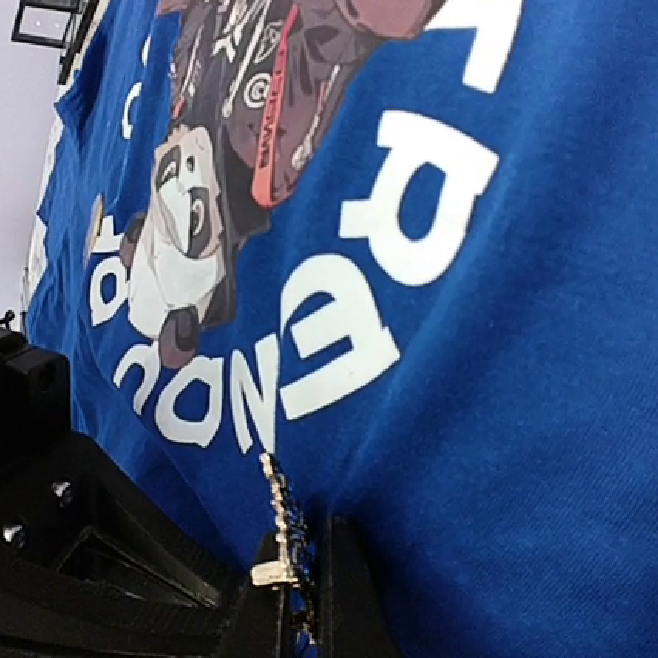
(1) my fingertips and the white lettering at pixel <417, 141>, less than 11 cm apart?
Solution: yes
(2) What is the projected distance from the fingertips to the T-shirt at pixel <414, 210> along the approach direction in centimeters?
Solution: about 2.3 cm
(3) how much do i slide the jaws over and up or down so they're lined up on the T-shirt
Measure in centimeters.
Solution: right 2.1 cm; up 6.0 cm
